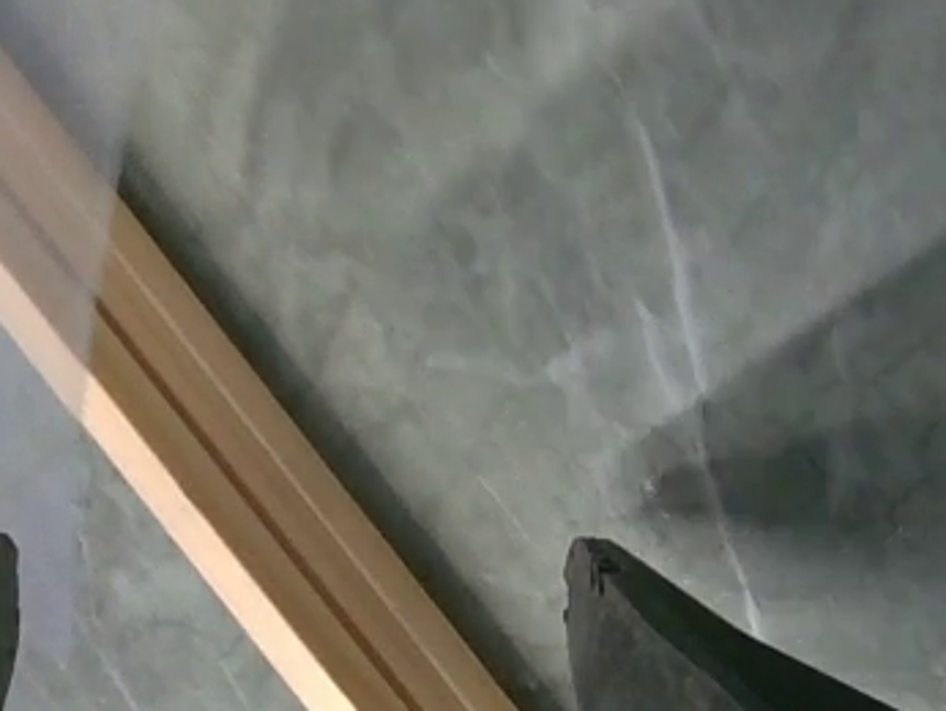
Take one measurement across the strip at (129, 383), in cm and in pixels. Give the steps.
Physical span ≈ 2.6 cm
Endpoints: (83, 420), (212, 319)
Apparent span = √((212 - 83)² + (420 - 319)²) = 164 px
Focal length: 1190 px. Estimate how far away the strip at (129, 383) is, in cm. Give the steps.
Depth = focal length × physical span / apparent span = 1190 × 2.6 / 164 = 18.9 cm
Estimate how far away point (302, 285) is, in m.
0.175
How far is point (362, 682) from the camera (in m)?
0.191
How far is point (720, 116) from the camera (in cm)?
11.3
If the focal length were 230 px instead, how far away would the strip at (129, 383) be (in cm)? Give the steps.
Depth = focal length × physical span / apparent span = 230 × 2.6 / 164 = 3.6 cm
